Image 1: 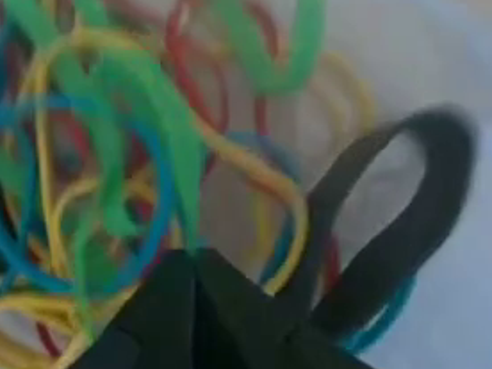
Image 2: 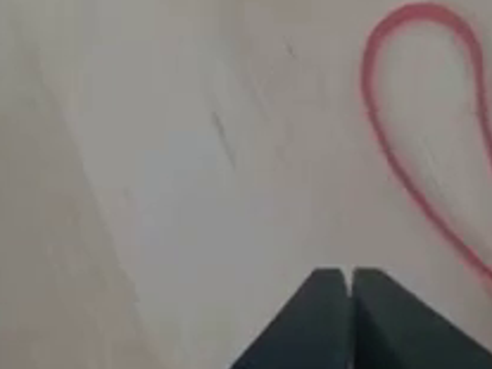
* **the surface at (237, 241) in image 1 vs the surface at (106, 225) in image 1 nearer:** the surface at (106, 225) in image 1
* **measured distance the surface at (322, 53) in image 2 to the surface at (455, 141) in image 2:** 4 centimetres
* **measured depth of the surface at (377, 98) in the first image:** 16 centimetres
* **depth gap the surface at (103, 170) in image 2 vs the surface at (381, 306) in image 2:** 10 centimetres
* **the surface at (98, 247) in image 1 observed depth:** 13 centimetres
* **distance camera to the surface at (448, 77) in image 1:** 16 centimetres
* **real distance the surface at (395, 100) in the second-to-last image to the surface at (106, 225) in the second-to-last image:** 8 centimetres
